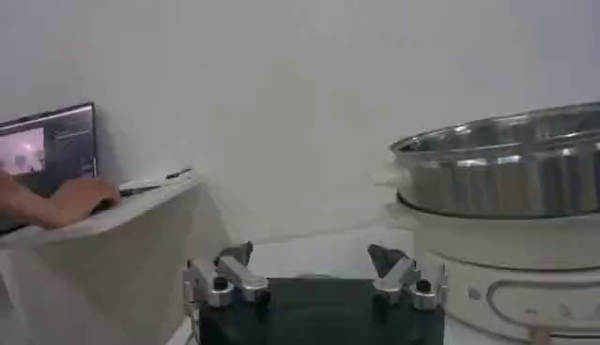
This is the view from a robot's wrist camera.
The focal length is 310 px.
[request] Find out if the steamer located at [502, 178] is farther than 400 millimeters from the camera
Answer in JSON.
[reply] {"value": false}
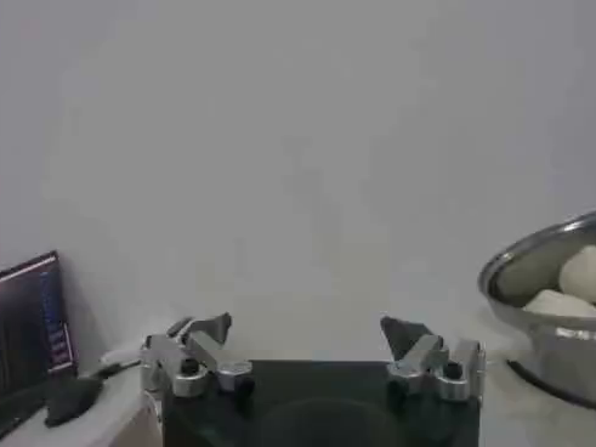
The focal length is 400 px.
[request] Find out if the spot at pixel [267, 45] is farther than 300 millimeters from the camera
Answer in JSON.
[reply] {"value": true}
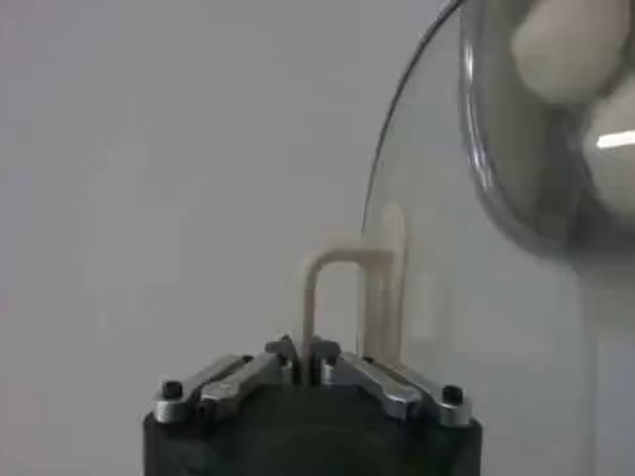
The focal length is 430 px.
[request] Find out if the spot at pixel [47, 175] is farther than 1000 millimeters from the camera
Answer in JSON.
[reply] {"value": false}
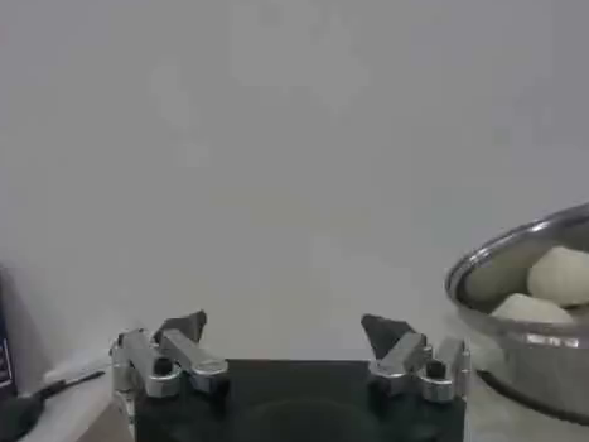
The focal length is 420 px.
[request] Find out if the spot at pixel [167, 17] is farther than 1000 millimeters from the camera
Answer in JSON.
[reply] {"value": false}
